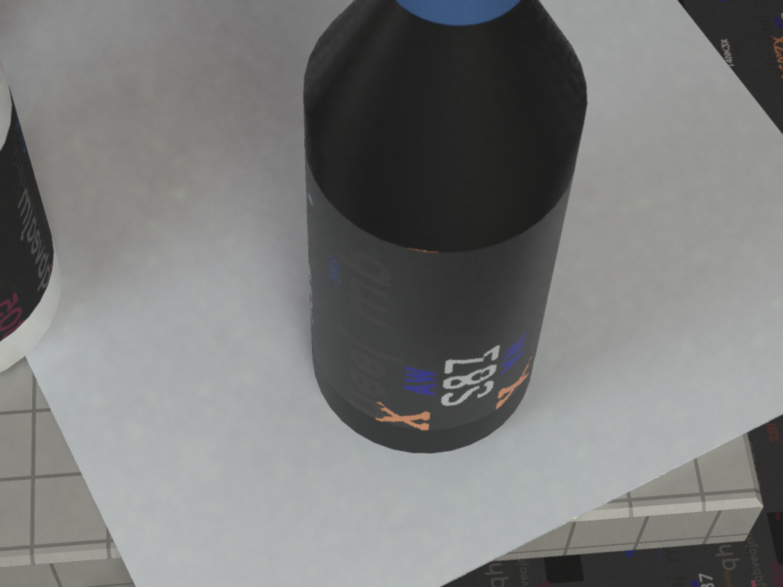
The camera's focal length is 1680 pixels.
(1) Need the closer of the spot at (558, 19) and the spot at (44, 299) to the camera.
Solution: spot at (44, 299)
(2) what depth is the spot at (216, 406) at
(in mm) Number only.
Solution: 460
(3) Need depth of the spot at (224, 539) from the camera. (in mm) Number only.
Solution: 440
